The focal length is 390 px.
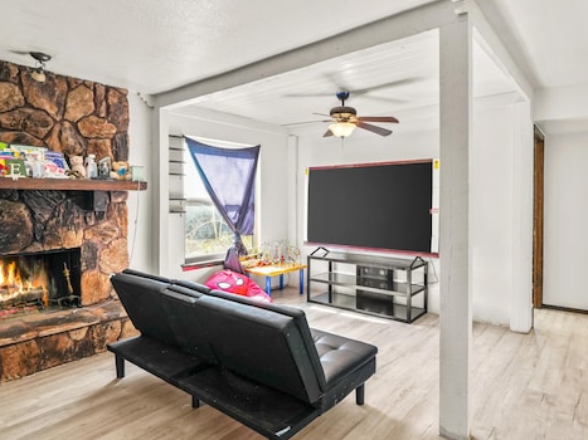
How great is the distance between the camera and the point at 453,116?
215 cm

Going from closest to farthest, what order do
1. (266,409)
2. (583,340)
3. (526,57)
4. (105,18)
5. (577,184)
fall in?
(266,409)
(105,18)
(526,57)
(583,340)
(577,184)

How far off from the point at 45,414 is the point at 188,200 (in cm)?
280

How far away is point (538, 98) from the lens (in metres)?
3.82

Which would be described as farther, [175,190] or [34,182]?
[175,190]

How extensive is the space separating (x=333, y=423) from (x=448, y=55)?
7.49ft

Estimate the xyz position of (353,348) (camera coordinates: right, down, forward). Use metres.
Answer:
(0.40, 0.85, 2.59)

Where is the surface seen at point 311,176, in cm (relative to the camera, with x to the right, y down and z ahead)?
(27, -64, 577)

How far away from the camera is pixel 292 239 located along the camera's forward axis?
20.2ft

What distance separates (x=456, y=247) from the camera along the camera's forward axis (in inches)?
85.5

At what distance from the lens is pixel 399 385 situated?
9.58 ft

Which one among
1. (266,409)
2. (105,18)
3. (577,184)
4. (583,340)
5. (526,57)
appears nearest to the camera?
(266,409)

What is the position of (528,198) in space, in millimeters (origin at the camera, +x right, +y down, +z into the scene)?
(2395, -226, 3873)

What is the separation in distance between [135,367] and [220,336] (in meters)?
1.44

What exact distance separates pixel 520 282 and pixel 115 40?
13.7ft

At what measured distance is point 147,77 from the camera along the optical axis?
365cm

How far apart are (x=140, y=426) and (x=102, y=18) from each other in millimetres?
2513

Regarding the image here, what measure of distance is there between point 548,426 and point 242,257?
394 cm

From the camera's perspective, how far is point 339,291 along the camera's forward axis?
5.63m

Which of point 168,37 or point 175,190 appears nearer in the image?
point 168,37

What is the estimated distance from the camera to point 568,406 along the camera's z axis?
253 cm

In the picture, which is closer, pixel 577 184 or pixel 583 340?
pixel 583 340

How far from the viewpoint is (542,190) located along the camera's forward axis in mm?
4718
